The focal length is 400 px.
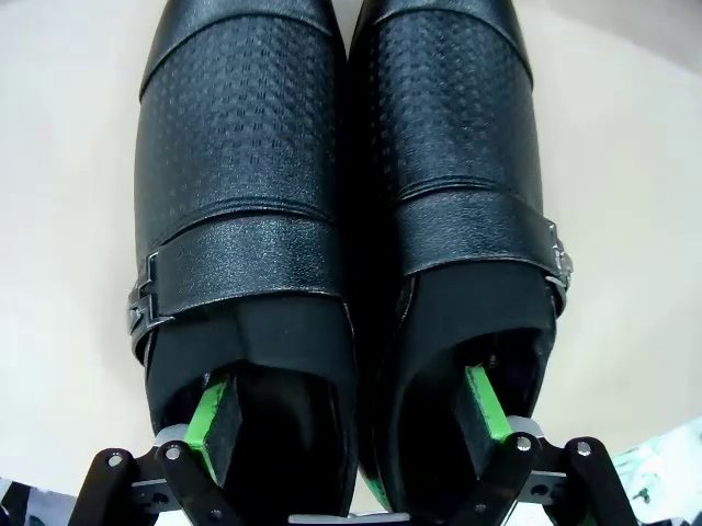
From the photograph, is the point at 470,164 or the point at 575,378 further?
the point at 575,378

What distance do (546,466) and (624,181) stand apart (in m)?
0.20

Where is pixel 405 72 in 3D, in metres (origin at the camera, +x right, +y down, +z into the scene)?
(0.018, -0.066, 0.121)

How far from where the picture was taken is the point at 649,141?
20.0 centimetres

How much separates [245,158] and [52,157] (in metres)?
0.14

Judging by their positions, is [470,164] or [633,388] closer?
[470,164]

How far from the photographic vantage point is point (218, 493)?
76 mm

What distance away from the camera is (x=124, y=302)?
183mm

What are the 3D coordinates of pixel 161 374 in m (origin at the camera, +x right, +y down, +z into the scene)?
(-0.054, 0.030, 0.103)

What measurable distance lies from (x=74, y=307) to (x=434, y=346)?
0.19 metres

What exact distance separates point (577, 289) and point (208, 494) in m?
0.23

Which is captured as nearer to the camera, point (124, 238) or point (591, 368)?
point (124, 238)

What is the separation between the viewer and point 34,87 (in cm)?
14.5

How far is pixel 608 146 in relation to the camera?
197 millimetres

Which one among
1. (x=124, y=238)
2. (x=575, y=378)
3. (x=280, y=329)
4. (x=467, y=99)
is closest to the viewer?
(x=280, y=329)

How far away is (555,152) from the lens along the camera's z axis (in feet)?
0.64

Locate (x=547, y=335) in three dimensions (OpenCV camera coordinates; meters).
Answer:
(0.059, 0.020, 0.108)

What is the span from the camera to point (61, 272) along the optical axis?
17.4 centimetres

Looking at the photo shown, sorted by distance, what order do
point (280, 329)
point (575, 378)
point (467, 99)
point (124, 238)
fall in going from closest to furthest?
point (280, 329)
point (467, 99)
point (124, 238)
point (575, 378)

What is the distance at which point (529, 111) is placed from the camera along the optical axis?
13.4cm

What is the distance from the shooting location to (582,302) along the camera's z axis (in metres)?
0.22

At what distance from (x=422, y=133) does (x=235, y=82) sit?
0.06 metres

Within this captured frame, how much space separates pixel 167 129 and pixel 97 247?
9.5cm
